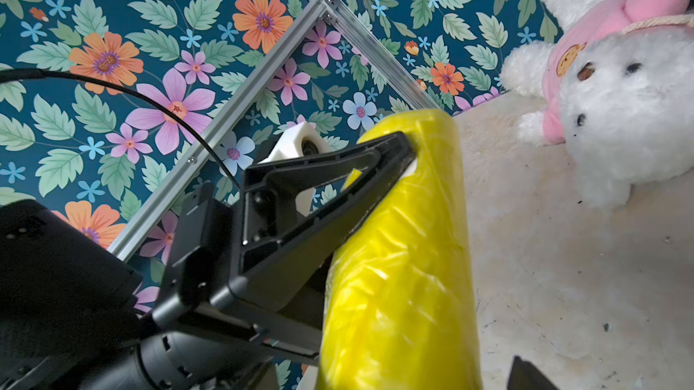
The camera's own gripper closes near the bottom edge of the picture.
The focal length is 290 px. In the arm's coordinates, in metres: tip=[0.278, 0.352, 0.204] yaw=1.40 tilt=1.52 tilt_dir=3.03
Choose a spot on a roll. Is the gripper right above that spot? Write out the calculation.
Roll: pixel (400, 295)
Going straight down, the gripper lands: below the picture
Offset right in the picture ≈ 0.017 m
Offset up in the picture ≈ 0.011 m
Picture right, in the arm's axes = (cos(yaw), sin(yaw)) = (cos(1.40), sin(1.40)) = (0.170, 0.985)
Picture up, in the arm's axes = (-sin(yaw), cos(yaw)) = (-0.985, 0.170)
Move = offset right × picture right + offset up × picture up = 0.017 × (0.170, 0.985) + 0.011 × (-0.985, 0.170) = (-0.008, 0.019) m
Target = tip + move = (0.278, 0.352) + (-0.008, 0.019) = (0.270, 0.371) m
Distance to move = √((-0.008)² + 0.019²) = 0.021 m
Lined up (within 0.02 m)? 0.021 ≥ 0.02, so no
